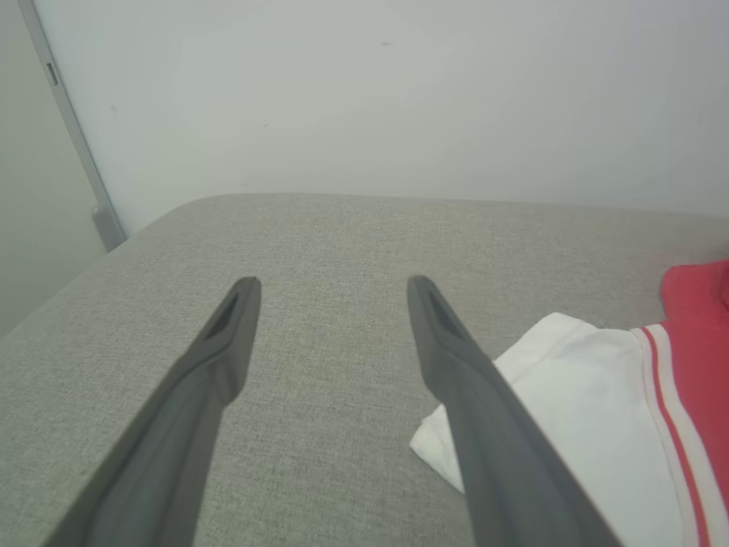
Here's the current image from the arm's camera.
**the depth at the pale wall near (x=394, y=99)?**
Around 581 mm.

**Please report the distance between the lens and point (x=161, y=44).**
Around 584 mm.

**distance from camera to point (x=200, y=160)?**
Around 702 mm.

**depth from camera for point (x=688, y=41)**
Around 477 mm.

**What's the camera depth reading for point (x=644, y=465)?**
Around 185 mm.

